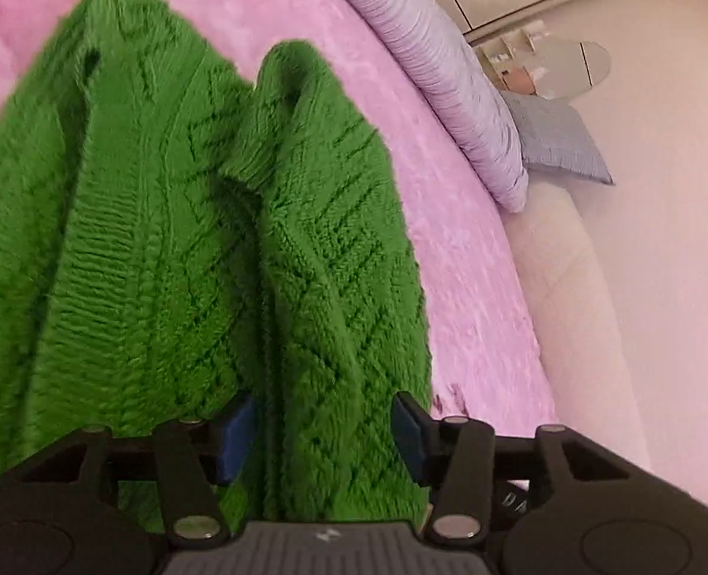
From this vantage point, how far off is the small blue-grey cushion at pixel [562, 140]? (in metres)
About 1.314 m.

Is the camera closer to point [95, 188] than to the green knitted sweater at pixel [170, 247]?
yes

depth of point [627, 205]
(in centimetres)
About 132.6 cm.

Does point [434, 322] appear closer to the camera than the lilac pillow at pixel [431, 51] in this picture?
yes

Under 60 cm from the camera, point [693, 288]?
no

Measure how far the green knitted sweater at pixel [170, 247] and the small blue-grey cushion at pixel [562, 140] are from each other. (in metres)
approx 1.474 m

